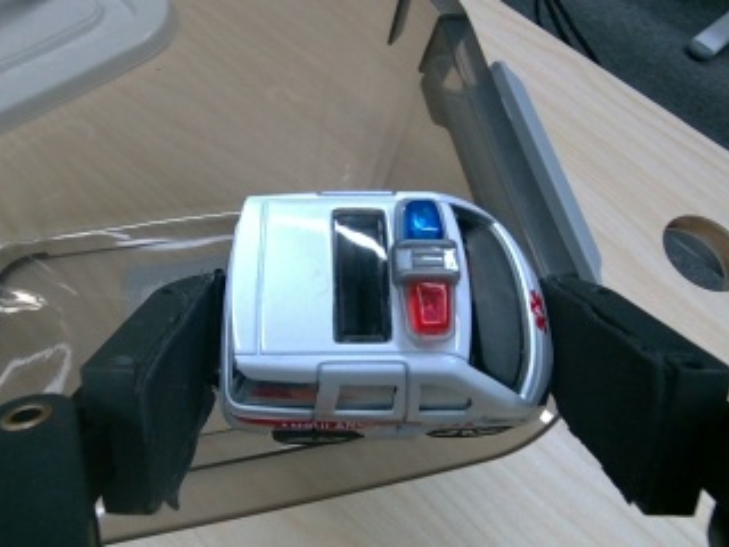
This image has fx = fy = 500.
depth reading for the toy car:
8.0 centimeters
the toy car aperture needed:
5.6 centimeters
